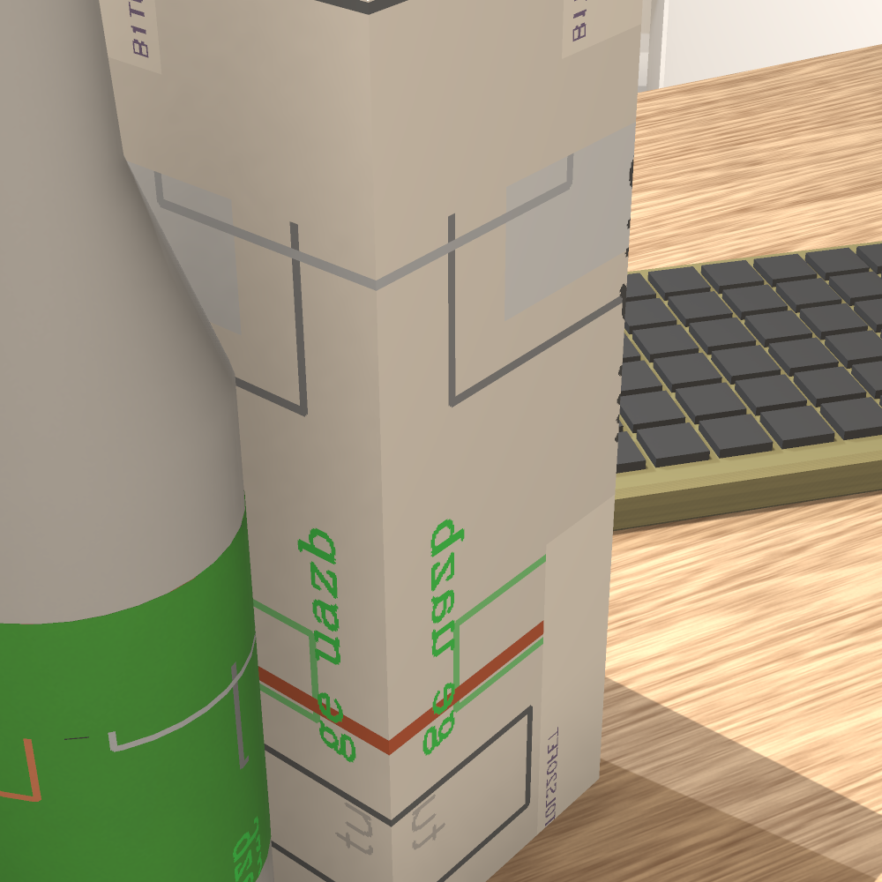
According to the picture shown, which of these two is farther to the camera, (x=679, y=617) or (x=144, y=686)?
(x=679, y=617)

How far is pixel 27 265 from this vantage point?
0.815 feet

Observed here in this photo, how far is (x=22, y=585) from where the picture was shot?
0.863ft

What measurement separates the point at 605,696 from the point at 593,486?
9.3 cm

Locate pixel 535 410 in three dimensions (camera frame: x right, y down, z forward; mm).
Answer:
(18, -6, 326)

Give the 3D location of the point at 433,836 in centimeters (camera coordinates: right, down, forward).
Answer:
(-0.2, 7.9, 35.1)

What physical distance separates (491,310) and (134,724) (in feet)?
0.302

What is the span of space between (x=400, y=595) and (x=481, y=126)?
3.32 inches

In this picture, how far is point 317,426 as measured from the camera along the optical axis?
0.300 meters

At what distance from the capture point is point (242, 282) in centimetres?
29.7

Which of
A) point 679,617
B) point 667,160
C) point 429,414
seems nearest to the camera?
point 429,414

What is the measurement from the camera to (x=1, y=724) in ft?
0.914

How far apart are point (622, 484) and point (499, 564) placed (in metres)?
0.154

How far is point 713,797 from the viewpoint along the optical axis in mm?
398

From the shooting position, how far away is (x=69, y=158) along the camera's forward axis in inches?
9.72

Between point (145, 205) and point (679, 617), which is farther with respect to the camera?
point (679, 617)

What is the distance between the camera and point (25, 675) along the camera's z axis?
272 millimetres

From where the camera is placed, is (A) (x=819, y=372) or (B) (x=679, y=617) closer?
(B) (x=679, y=617)

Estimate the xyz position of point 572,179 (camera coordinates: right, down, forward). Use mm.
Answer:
(23, -46, 309)

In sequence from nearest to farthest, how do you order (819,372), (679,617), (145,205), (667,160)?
(145,205) → (679,617) → (819,372) → (667,160)

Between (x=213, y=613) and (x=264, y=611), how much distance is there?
0.051m

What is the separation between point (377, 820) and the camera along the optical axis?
13.34 inches

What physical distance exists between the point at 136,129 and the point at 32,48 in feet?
0.203
